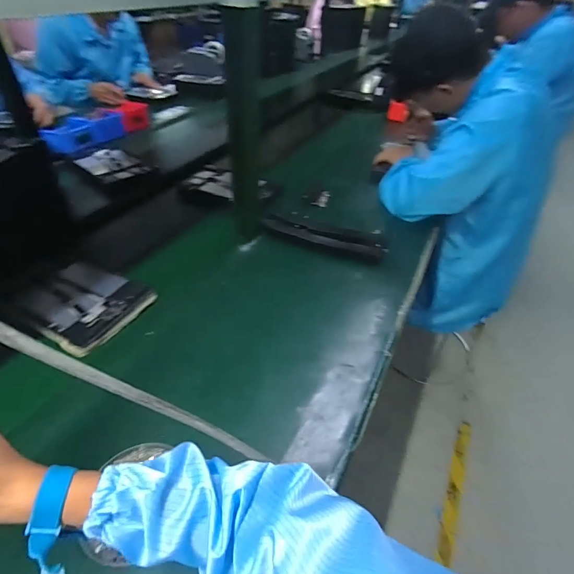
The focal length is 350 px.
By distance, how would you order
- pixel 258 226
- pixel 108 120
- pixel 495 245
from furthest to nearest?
pixel 108 120, pixel 495 245, pixel 258 226

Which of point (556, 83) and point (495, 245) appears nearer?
point (495, 245)

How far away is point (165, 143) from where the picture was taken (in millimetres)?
1526

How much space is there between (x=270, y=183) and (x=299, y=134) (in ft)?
1.979

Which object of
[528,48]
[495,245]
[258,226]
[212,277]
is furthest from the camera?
[528,48]

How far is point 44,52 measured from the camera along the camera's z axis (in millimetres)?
1466

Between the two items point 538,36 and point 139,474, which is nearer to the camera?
point 139,474

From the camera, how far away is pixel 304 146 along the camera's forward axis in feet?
4.308

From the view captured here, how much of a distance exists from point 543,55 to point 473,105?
2.783ft

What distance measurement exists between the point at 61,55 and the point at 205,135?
650 mm

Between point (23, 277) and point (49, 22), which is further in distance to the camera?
point (49, 22)

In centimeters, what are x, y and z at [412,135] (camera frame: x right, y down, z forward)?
(39.1, -47.0, 109.9)

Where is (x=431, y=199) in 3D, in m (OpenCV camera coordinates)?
(0.326, -0.198, 0.795)

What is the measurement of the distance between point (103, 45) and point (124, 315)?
1546 millimetres

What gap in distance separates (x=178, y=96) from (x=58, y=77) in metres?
0.487

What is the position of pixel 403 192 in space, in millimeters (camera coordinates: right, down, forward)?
(271, -220, 821)

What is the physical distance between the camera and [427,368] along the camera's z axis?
1.338 meters

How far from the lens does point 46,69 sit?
147.8 centimetres

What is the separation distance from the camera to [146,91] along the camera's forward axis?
1583 millimetres

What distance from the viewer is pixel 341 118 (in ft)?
5.522

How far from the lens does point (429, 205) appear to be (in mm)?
803

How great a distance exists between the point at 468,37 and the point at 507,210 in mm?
397

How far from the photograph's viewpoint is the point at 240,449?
304 millimetres
